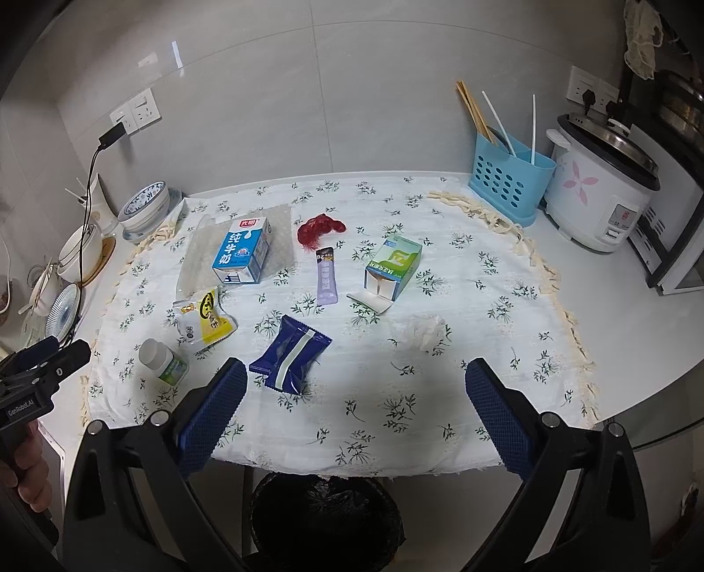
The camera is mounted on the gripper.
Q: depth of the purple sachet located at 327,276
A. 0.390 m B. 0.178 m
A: A. 0.390 m
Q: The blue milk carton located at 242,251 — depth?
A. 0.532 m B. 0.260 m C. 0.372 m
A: C. 0.372 m
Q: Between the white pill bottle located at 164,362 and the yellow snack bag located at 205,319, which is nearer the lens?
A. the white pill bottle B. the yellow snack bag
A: A. the white pill bottle
